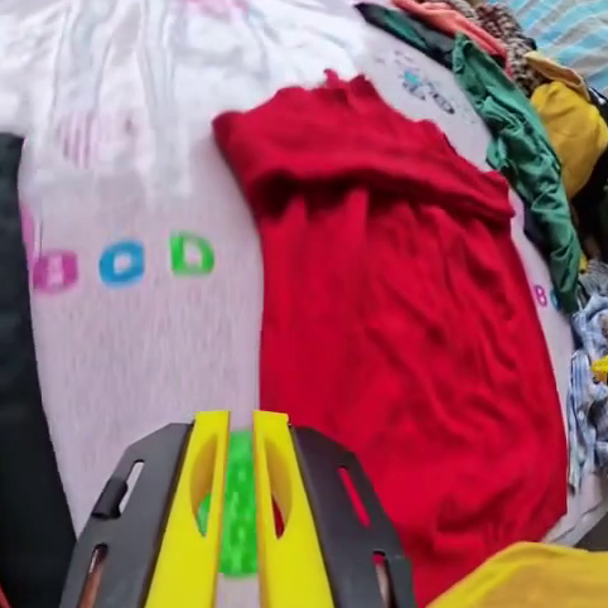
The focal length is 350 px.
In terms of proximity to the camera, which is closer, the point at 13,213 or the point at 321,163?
the point at 13,213

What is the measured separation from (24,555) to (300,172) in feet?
1.554

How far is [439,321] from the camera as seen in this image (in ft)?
1.517

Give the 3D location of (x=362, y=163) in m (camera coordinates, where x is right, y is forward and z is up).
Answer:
(0.078, 0.454, 0.180)

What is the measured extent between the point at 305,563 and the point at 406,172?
51.3 centimetres

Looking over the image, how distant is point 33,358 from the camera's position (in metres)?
0.247

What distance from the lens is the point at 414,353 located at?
0.425 meters

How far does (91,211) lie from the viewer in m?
0.329

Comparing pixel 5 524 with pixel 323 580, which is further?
pixel 5 524

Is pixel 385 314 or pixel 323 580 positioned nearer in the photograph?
pixel 323 580

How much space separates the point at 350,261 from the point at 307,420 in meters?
0.187

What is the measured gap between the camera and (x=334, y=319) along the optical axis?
0.386 metres

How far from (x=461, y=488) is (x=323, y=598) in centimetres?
41.8

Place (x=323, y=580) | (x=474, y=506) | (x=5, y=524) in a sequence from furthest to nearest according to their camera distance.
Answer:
(x=474, y=506), (x=5, y=524), (x=323, y=580)

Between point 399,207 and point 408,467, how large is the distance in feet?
1.104

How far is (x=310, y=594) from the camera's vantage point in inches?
2.17

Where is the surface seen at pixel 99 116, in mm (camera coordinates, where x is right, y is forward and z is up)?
(-230, 379, 253)

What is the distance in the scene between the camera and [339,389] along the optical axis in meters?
0.362

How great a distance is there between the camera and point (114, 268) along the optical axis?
0.314 meters

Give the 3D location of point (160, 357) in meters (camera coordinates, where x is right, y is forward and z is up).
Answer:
(-0.127, 0.298, -0.044)

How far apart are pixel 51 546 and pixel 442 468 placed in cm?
43.1

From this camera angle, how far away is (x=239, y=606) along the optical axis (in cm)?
23.8

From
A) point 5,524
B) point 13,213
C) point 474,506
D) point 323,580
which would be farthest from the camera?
point 474,506
